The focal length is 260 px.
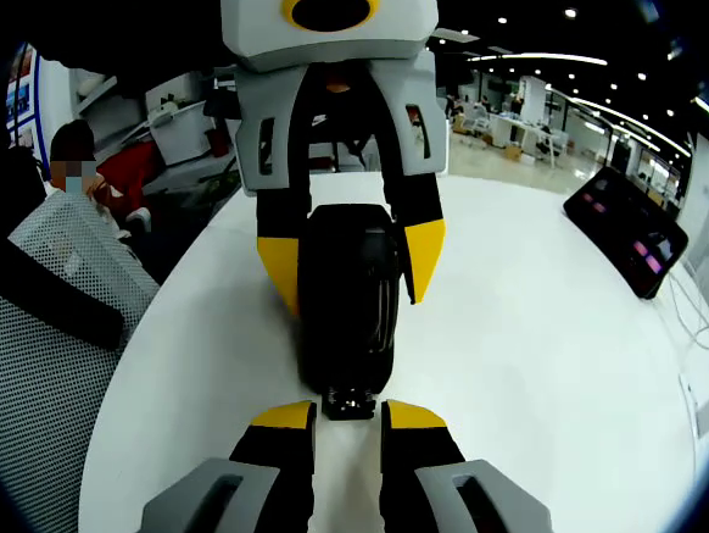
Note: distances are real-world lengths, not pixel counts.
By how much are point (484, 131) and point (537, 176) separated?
1.515 m

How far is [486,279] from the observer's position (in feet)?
0.669

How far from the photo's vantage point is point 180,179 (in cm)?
93.3

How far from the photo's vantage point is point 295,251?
124 millimetres

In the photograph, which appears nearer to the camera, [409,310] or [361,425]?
[361,425]

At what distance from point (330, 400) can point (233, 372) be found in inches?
2.89

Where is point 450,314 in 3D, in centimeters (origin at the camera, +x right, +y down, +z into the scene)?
(7.1, 3.5, 18.0)

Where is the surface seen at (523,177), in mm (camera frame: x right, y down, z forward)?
(1980, -1057, 2433)

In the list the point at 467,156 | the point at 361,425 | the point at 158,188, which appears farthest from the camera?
the point at 467,156

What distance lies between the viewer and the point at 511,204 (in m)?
0.324

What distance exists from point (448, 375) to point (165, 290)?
0.266 m

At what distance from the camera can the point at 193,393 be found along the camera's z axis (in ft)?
0.436

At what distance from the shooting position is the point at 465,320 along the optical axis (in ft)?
0.571

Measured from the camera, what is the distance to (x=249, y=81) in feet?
0.307

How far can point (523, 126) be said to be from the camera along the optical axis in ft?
9.383

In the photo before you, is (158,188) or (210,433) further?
(158,188)

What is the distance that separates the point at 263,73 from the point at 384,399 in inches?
7.25
